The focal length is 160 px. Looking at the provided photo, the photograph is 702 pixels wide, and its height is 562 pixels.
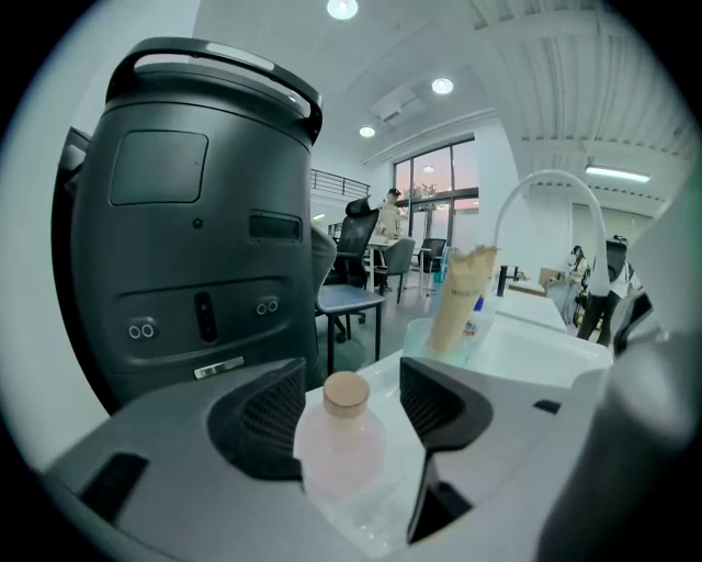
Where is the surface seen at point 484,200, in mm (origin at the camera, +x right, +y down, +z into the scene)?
(3111, -1841, 3138)

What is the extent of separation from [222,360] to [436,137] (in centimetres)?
614.0

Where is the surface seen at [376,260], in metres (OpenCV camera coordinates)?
(0.302, -0.220, 2.154)

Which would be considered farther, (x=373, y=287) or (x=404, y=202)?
(x=404, y=202)

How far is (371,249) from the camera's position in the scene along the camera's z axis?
2.02 meters

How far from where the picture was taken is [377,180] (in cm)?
620.5

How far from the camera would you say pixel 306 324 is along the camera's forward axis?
0.41 m

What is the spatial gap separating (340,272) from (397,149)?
229.38 inches

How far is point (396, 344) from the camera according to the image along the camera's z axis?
1.30 meters

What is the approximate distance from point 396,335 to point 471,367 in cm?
131.4

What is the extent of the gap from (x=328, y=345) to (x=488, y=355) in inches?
24.18

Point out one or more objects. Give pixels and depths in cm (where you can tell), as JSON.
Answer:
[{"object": "cream tube", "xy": [461, 295], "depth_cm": 11.4}, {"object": "translucent cup", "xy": [439, 335], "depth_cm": 13.7}, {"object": "bottle", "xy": [342, 440]}]

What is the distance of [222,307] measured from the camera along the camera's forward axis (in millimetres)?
238

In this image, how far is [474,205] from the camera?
3.84 metres

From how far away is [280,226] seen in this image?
1.024ft

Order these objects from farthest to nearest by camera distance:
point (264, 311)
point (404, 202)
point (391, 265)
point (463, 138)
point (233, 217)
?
point (404, 202) → point (463, 138) → point (391, 265) → point (264, 311) → point (233, 217)

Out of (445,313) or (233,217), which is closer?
(445,313)

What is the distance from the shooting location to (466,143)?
348.0 cm
